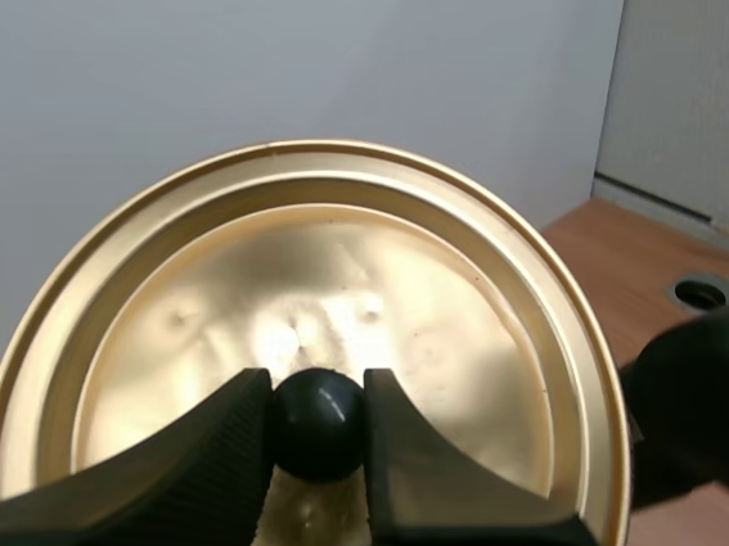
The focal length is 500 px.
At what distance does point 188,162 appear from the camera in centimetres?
37.9

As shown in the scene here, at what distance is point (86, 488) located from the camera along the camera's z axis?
0.07 meters

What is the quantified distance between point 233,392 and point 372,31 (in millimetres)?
383

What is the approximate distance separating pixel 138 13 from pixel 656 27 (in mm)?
596

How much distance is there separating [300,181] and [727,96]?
2.106 feet

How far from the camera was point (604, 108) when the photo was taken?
69.8cm

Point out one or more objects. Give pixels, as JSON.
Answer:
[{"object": "black knob", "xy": [319, 424]}]

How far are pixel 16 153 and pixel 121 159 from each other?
6.1 centimetres

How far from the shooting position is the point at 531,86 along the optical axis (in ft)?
1.89

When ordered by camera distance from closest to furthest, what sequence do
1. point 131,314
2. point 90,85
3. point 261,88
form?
point 131,314, point 90,85, point 261,88

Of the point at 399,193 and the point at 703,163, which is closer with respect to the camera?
the point at 399,193

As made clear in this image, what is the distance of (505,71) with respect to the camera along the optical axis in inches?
21.11

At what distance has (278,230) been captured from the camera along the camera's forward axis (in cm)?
16.4

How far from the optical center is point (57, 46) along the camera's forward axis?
0.959 ft

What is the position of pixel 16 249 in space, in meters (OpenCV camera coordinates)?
(-0.237, -0.016, 0.340)

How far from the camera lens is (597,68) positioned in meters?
0.64

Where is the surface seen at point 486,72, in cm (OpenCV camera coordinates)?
(12.9, -21.2, 52.1)

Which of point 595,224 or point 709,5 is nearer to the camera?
point 709,5
